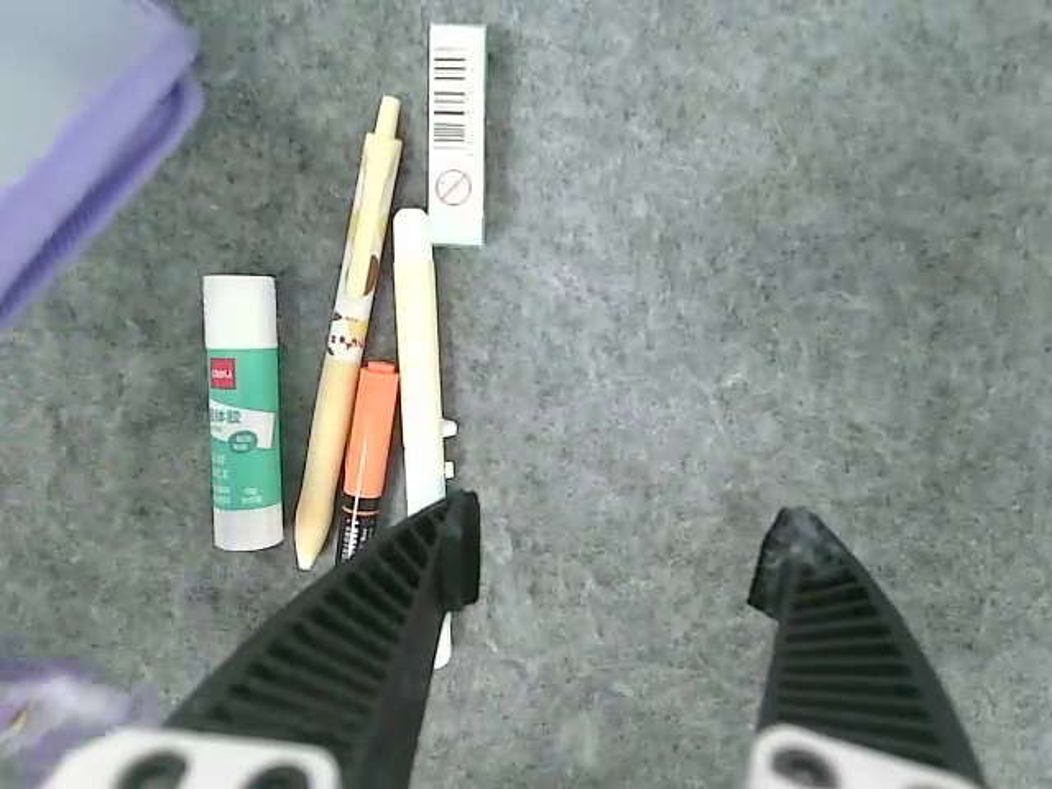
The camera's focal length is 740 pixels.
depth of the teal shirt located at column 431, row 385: Not visible
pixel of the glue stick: column 240, row 413
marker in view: Yes
